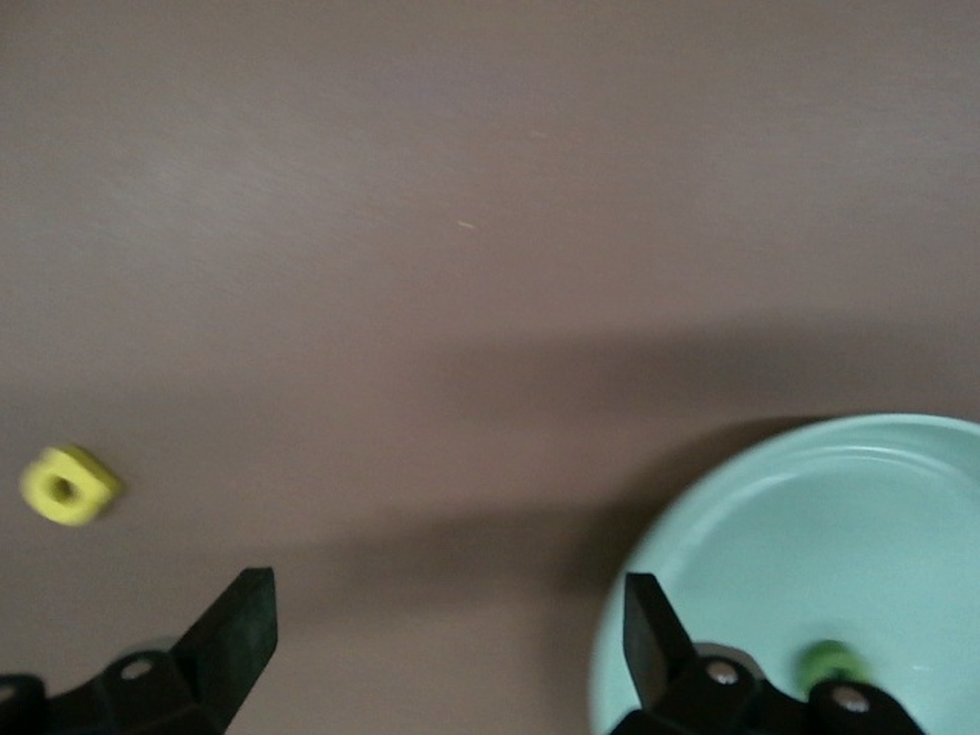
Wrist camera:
### Operator question: is the green plate at pixel (856,522) on the right of the gripper?
Yep

### Suppose you drive the end effector forward by 1 inch. Would you still come up short of the green plate at pixel (856,522)?
Yep

